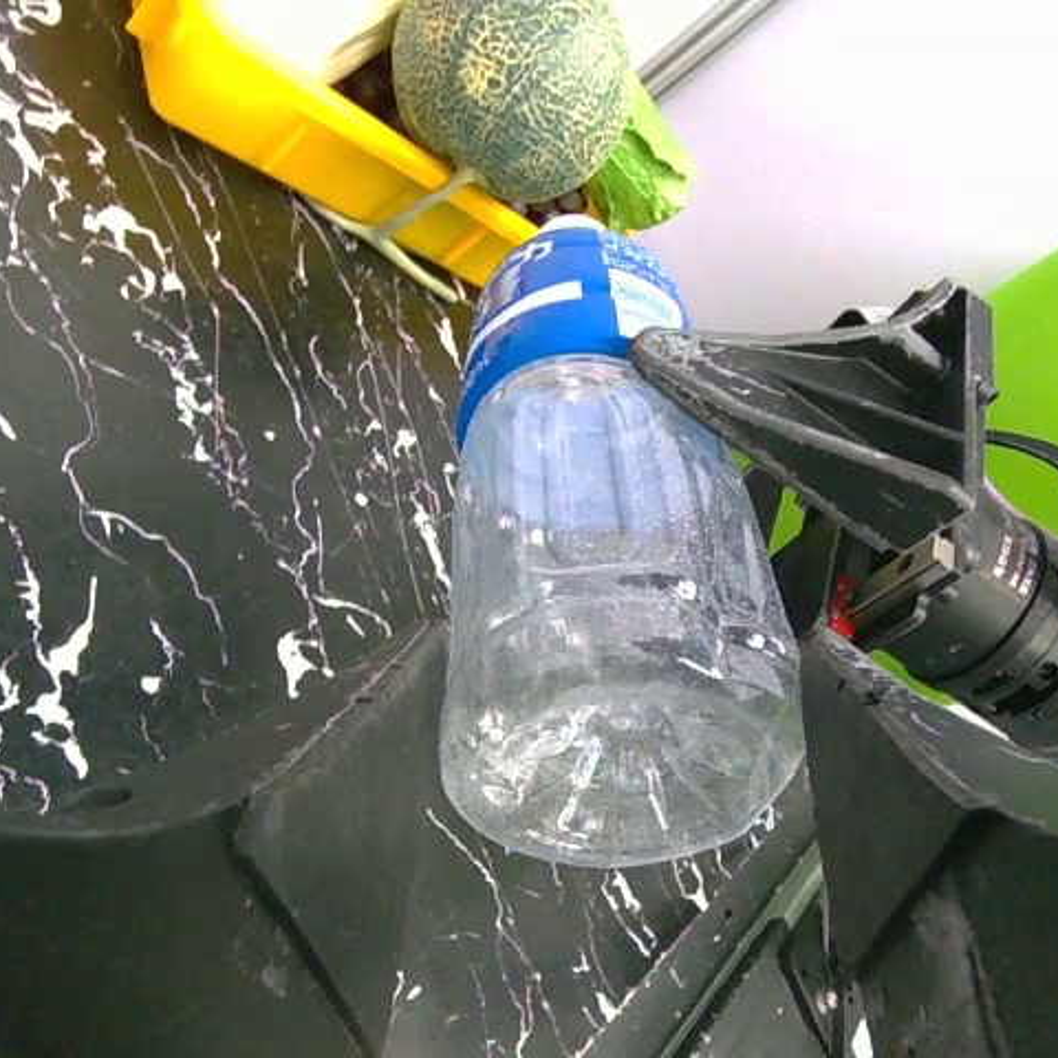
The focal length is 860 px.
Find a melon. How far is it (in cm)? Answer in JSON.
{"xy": [510, 87], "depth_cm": 39.2}
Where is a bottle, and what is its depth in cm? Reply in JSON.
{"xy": [622, 717], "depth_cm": 12.9}
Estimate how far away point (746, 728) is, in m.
0.134
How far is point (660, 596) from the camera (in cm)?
13.0
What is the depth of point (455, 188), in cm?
44.7
